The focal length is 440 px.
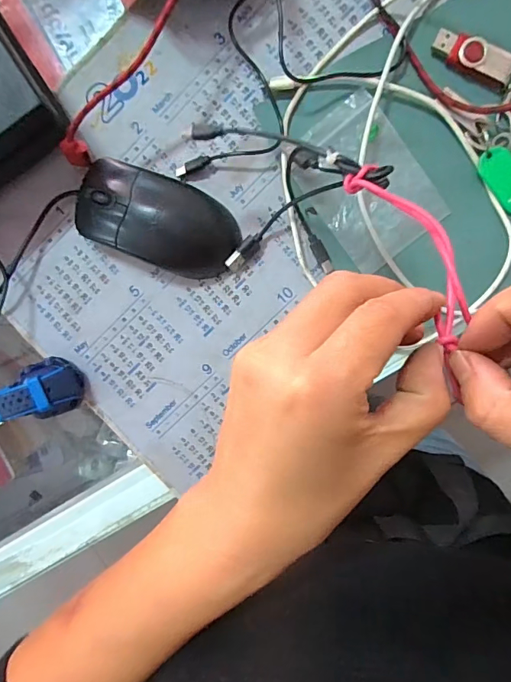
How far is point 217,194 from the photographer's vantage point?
0.312 meters

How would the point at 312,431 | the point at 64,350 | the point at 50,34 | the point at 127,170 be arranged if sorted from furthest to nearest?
the point at 50,34
the point at 64,350
the point at 127,170
the point at 312,431

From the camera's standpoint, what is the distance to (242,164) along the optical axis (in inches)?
12.38

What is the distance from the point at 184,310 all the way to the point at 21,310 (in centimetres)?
12.2

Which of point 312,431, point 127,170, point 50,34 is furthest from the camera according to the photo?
point 50,34

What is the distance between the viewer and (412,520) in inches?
11.61

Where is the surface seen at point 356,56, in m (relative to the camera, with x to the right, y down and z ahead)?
(0.066, -0.186, 0.301)

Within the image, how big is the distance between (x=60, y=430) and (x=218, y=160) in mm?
445

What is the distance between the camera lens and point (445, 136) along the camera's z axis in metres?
0.303

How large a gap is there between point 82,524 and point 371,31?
411 mm

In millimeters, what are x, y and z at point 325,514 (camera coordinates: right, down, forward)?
(24, 61, 152)

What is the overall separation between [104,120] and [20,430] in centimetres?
39.6

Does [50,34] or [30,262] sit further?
[50,34]

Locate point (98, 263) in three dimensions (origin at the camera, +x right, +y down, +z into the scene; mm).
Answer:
(-115, -56, 322)

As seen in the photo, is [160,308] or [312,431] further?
[160,308]

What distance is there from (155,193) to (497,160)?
0.224 m

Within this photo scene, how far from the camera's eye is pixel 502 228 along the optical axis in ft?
0.996

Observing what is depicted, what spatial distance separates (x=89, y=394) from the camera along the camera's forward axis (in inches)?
12.98

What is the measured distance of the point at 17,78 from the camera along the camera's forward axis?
25.0 cm

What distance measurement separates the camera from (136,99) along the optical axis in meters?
0.311

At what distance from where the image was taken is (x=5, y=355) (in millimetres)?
377

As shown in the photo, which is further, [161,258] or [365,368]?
[161,258]

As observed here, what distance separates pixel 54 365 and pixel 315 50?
0.280m
